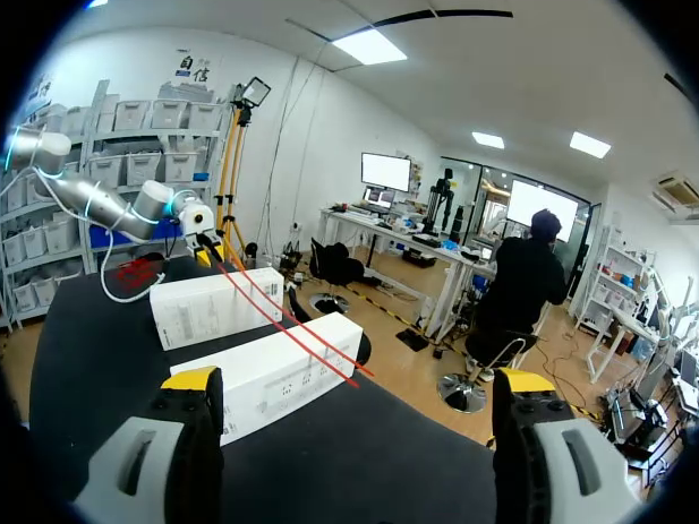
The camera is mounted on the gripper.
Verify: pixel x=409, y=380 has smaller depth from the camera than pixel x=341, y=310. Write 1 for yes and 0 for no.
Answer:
1
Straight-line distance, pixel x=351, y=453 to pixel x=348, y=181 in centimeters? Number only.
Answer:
362
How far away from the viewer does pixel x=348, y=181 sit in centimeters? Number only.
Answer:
354
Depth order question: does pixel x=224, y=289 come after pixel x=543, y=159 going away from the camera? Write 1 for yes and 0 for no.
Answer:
0
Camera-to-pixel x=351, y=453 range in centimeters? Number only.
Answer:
25
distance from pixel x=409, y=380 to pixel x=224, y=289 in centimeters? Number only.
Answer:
137
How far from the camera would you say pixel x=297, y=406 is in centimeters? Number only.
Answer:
30
